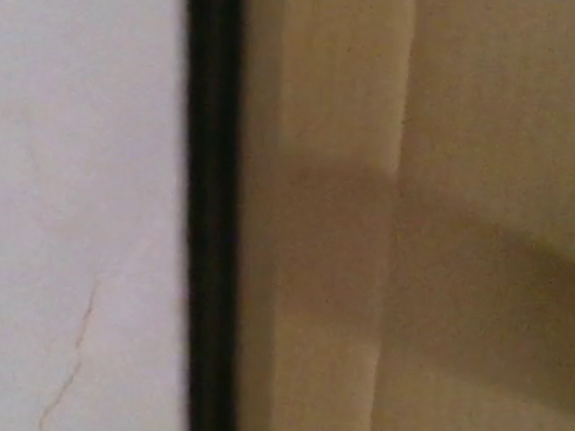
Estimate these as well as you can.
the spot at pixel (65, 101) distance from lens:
241 millimetres.
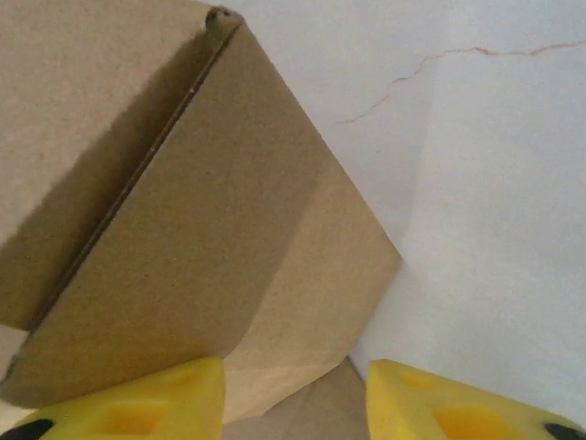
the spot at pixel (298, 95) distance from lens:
242 millimetres.
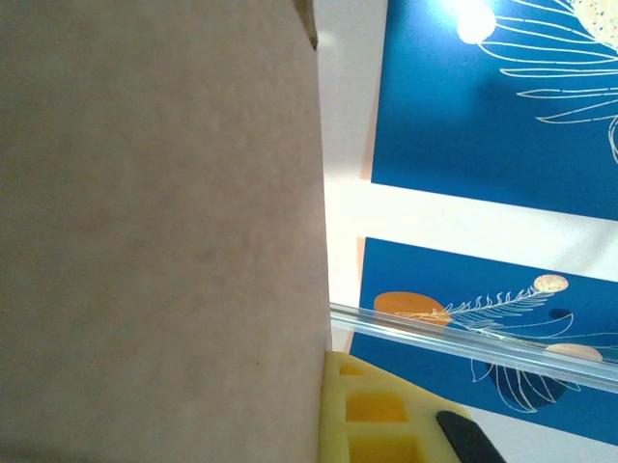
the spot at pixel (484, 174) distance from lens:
495 millimetres.
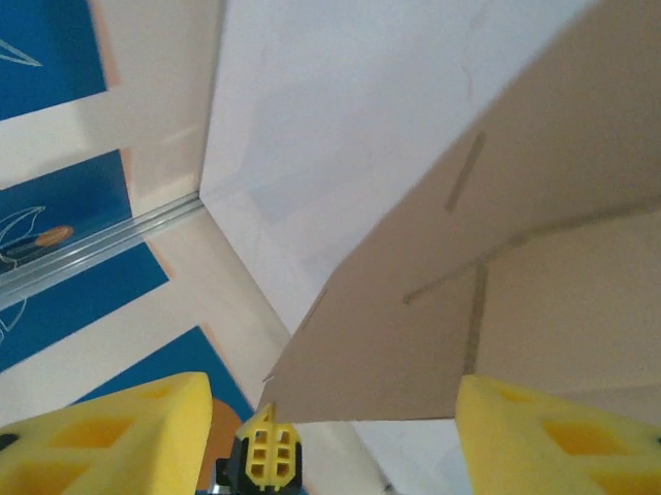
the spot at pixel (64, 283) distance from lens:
758 millimetres.
